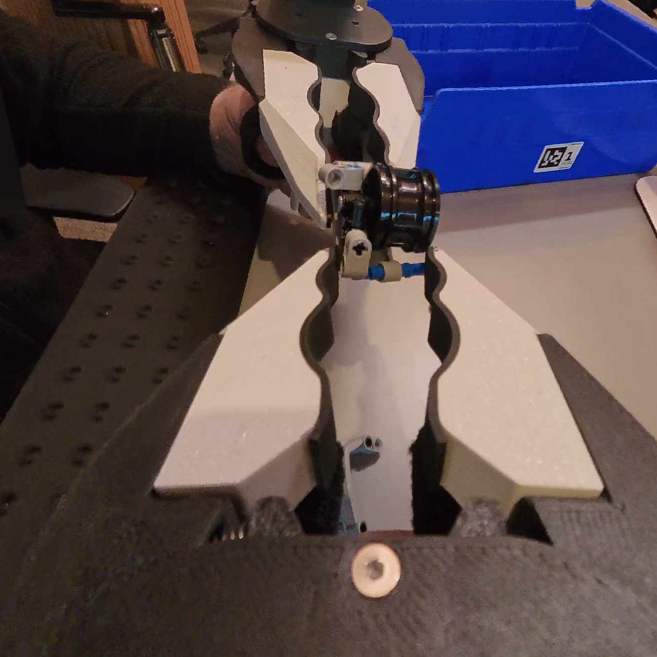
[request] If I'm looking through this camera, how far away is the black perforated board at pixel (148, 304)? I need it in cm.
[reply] about 27.1cm
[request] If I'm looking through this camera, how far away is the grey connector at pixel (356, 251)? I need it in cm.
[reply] about 13.7cm
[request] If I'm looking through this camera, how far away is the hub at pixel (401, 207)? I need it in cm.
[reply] about 13.6cm
